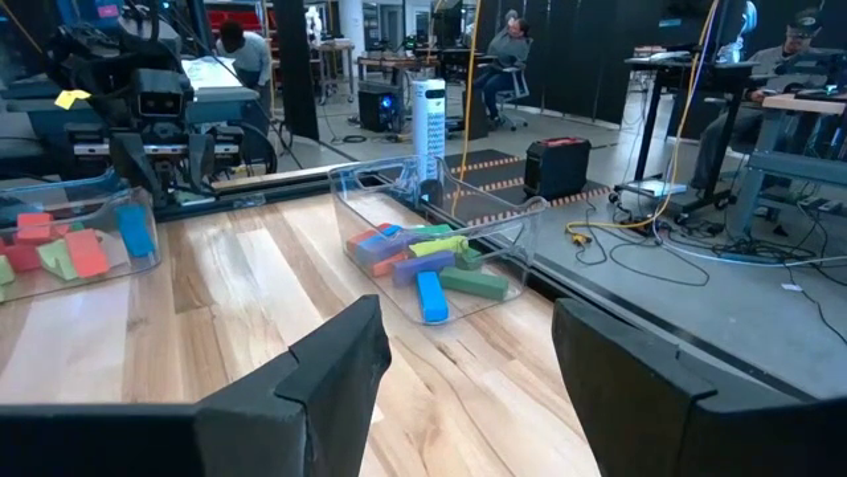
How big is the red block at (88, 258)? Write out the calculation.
True size ≈ 5.4 cm
Edges: (80, 231), (94, 274)
Apparent size = √((94 − 80)² + (274 − 231)²) = 45 px
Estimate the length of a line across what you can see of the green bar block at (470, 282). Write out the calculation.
True size ≈ 7.6 cm
Edges: (440, 277), (507, 289)
Apparent size = √((507 − 440)² + (289 − 277)²) = 68 px
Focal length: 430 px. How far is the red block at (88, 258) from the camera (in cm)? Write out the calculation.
Distance = focal length × true size ÷ apparent size = 430 × 5.4 ÷ 45 = 51.6 cm
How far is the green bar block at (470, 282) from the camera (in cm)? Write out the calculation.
Distance = focal length × true size ÷ apparent size = 430 × 7.6 ÷ 68 = 48.1 cm
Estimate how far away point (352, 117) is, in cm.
553.6
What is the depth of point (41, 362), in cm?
37.3
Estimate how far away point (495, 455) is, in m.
0.30
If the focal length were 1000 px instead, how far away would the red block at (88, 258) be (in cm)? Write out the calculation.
Distance = focal length × true size ÷ apparent size = 1000 × 5.4 ÷ 45 = 120.0 cm
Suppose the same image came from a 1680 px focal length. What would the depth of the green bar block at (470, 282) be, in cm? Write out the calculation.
Distance = focal length × true size ÷ apparent size = 1680 × 7.6 ÷ 68 = 187.8 cm
